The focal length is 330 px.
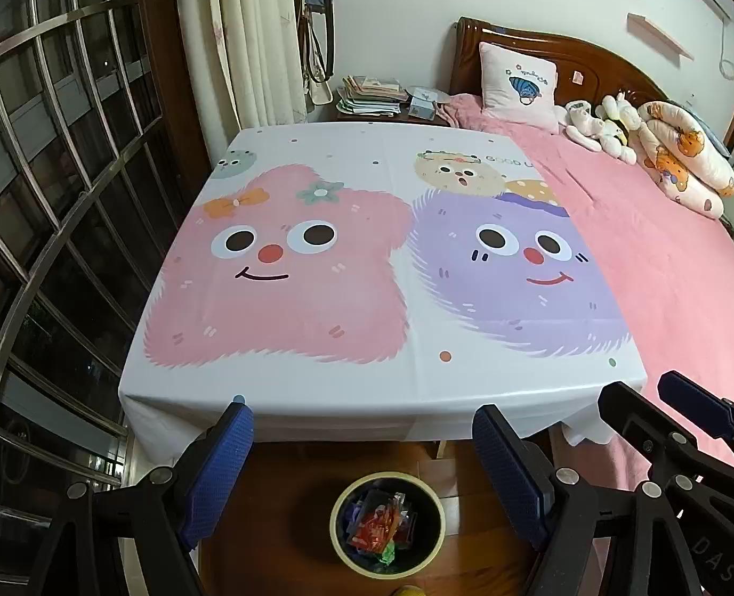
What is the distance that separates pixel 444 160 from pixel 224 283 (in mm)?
492

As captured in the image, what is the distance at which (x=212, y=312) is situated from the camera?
39.4cm

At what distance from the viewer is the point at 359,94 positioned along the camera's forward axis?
1.214 metres

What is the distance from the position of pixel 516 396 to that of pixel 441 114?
1296 millimetres

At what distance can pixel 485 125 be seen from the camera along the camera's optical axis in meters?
1.118

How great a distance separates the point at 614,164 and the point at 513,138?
0.633 m

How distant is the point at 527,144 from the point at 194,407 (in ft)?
4.304

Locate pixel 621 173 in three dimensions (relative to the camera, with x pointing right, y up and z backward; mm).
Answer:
(1168, 597, -1110)

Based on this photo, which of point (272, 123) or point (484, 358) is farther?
point (272, 123)

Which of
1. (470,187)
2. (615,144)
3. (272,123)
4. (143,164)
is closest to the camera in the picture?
(470,187)

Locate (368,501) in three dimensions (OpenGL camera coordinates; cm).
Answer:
(0.6, -49.9, -70.6)

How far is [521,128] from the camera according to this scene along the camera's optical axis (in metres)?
1.174

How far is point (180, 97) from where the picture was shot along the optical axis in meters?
0.701

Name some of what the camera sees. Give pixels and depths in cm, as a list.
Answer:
- tablecloth (348,375): 34.6 cm

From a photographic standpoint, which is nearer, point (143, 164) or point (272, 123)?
point (143, 164)

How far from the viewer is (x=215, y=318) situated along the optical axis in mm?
388

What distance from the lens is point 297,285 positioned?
42.1 centimetres

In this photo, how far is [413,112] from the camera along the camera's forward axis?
122.8 centimetres
